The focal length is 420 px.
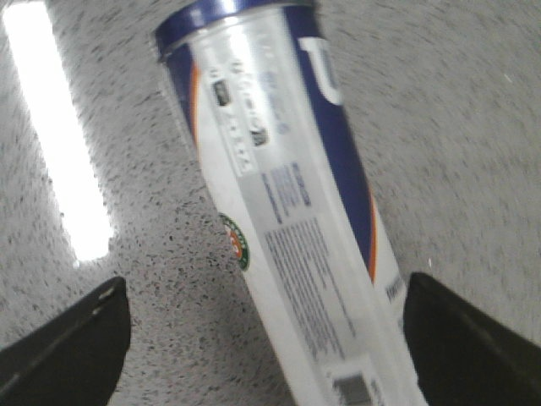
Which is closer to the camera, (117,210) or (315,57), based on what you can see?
(315,57)

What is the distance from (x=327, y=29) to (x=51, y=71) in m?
0.15

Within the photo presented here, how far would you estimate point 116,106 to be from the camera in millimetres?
221

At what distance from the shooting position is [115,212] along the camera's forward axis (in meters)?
0.22

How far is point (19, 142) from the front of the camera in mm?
212

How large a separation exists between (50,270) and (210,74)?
0.451 ft

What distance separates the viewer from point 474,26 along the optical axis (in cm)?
26.8

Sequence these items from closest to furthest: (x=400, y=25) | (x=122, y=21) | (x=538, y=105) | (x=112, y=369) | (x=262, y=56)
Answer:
1. (x=112, y=369)
2. (x=262, y=56)
3. (x=122, y=21)
4. (x=400, y=25)
5. (x=538, y=105)

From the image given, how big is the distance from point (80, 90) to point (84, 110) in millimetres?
10

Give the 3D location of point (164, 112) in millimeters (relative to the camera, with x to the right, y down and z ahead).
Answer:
(-56, -44, 227)

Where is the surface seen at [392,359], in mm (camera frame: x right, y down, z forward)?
(51, 68, 172)

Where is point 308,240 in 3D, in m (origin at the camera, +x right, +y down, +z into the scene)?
(0.016, 0.019, 0.163)

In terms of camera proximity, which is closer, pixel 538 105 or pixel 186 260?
pixel 186 260

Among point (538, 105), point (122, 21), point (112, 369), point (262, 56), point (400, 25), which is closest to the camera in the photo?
point (112, 369)

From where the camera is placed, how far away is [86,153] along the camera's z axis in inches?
8.61

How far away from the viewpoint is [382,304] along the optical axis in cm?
17.0

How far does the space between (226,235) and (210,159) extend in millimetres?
78

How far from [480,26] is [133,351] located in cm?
28.7

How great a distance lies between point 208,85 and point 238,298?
0.423ft

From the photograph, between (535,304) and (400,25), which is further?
(535,304)

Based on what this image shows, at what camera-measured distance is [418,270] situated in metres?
0.27

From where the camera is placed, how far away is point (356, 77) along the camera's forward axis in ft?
0.82

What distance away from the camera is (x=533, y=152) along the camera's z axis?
11.10 inches
